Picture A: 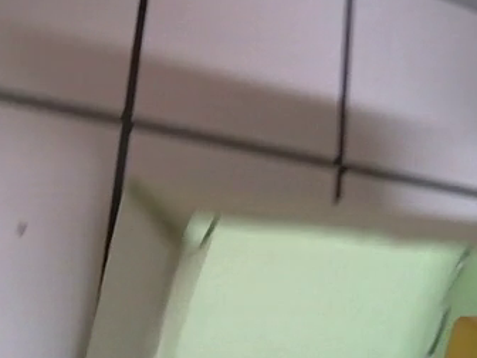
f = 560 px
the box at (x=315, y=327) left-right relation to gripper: right
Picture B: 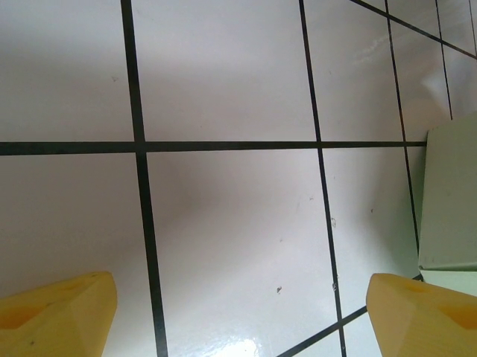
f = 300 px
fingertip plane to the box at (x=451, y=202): 101 mm
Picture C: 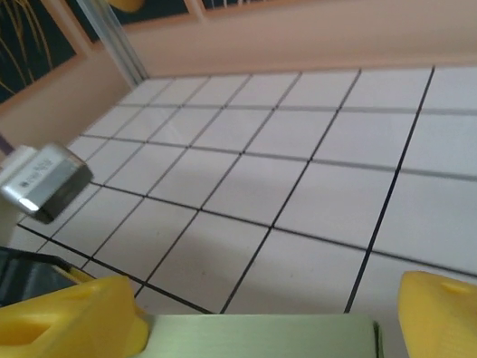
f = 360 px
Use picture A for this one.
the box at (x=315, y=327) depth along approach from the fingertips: 102 mm
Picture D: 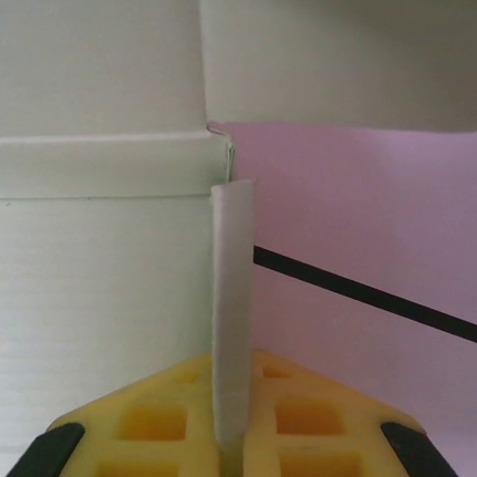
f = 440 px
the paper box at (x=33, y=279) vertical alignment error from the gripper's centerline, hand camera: up: 9 mm
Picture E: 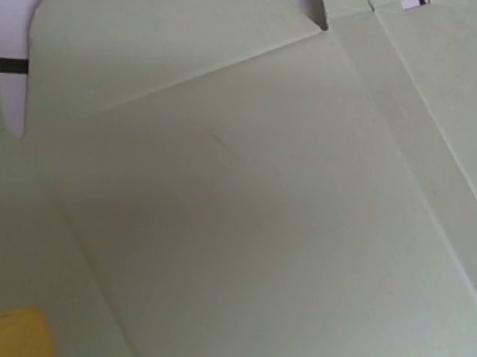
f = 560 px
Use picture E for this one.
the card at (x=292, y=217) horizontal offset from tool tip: left: 9 mm
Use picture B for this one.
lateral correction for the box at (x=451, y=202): right
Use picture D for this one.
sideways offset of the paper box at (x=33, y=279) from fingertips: left: 49 mm
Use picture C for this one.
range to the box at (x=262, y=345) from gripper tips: 96 mm
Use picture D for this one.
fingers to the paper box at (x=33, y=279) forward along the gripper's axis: 23 mm
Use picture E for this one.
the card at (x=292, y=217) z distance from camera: 167 mm
